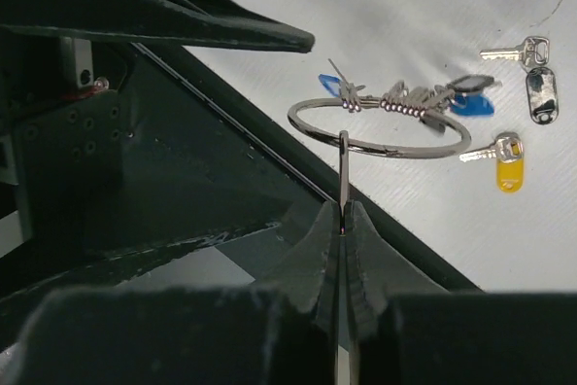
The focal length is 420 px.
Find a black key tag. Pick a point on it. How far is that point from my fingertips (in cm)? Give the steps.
Where the fingertips would meet: pixel (343, 205), depth ~ 14.9 cm
Black key tag: pixel (541, 88), depth ~ 34.1 cm
Ahead = object depth - fingertip depth = 34.1 - 14.9 = 19.2 cm
Right of the fingertips ~ 16.1 cm
Down from the fingertips ~ -7.2 cm
Straight-line distance = sqrt(ahead**2 + right**2 + down**2) = sqrt(19.2**2 + 16.1**2 + (-7.2)**2) = 26.1 cm
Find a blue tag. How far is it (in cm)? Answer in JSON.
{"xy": [473, 105], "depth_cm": 35.8}
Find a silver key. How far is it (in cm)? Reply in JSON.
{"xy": [529, 53], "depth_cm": 33.5}
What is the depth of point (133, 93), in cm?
42.0
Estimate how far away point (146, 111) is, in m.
0.424
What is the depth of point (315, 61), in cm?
37.2
